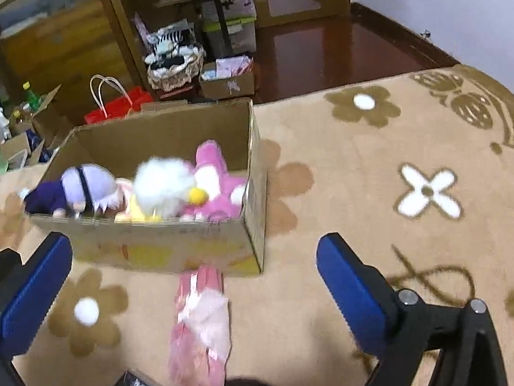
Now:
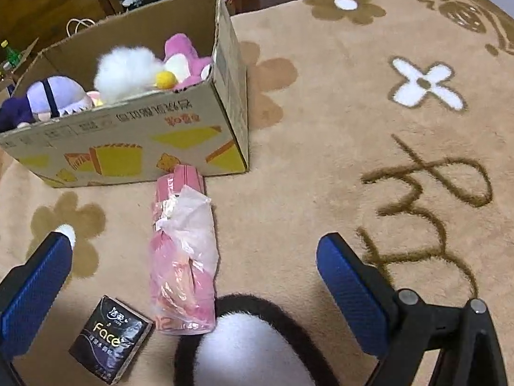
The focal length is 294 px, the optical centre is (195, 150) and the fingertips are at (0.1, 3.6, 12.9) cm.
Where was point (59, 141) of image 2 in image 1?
[93, 234]
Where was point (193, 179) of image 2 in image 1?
[213, 279]
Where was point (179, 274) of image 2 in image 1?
[197, 360]
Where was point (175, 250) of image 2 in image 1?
[194, 340]
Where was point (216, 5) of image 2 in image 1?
[250, 126]
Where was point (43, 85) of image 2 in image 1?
[79, 173]
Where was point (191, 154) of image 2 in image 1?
[215, 259]
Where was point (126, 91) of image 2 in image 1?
[161, 203]
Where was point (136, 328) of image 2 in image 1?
out of view
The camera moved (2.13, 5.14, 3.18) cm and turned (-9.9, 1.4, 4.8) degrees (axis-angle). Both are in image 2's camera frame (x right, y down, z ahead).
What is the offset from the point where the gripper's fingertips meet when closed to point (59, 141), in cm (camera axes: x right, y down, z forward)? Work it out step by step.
Same point in image 1: (93, 234)
Lens distortion: too large to triangulate
Depth by eye ≈ 23.9 cm
Right of the camera ≈ -12.0 cm
Down from the camera ≈ -0.8 cm
Offset = (right, down, depth) - fingertips = (-12.0, -0.8, 23.9) - (0.1, 3.6, 12.9) = (-12.1, -4.4, 11.0) cm
Between the fingers? no
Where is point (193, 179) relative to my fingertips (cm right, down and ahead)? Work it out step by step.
Same point in image 1: (213, 279)
Lens distortion: too large to triangulate
Depth by eye ≈ 24.6 cm
Right of the camera = (x - centre x) × depth / focal length = (193 - 195) × 24.6 / 294 = -0.2 cm
Down from the camera = (y - centre y) × depth / focal length = (179 - 150) × 24.6 / 294 = 2.4 cm
Offset = (right, down, depth) - fingertips = (-0.2, 2.4, 24.6) - (0.1, 3.6, 12.9) = (-0.3, -1.2, 11.7) cm
Between the fingers? no
